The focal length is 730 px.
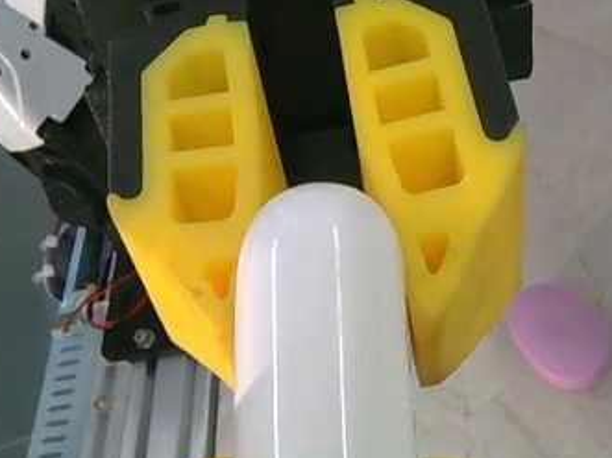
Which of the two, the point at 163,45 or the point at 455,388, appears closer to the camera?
the point at 163,45

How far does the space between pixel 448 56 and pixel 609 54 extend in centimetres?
43.4

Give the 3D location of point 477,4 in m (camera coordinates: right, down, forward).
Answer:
(0.029, -0.038, 0.123)

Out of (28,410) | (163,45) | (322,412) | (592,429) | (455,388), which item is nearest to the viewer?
(322,412)

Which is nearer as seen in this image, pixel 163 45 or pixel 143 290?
pixel 163 45

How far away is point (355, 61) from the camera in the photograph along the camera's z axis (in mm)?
121

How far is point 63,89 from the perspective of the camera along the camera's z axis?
400mm

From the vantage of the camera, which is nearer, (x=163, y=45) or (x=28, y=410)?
(x=163, y=45)

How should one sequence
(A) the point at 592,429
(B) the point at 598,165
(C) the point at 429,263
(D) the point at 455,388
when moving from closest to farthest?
1. (C) the point at 429,263
2. (A) the point at 592,429
3. (D) the point at 455,388
4. (B) the point at 598,165

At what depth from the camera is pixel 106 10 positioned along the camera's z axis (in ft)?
0.485

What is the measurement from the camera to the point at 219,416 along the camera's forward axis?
0.445 meters

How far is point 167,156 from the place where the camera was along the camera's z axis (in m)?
0.116

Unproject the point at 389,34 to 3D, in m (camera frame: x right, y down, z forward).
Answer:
(0.014, -0.033, 0.124)

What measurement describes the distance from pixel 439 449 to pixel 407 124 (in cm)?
30.9

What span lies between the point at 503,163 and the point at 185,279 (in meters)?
0.050

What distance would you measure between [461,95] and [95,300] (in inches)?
17.58

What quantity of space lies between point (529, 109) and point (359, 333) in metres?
0.450

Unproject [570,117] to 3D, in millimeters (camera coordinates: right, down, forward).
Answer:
(176, -74, 479)

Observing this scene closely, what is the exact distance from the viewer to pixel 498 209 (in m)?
0.106

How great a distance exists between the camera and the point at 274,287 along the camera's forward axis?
3.29 inches

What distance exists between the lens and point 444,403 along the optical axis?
400mm

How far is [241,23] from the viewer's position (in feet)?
0.418
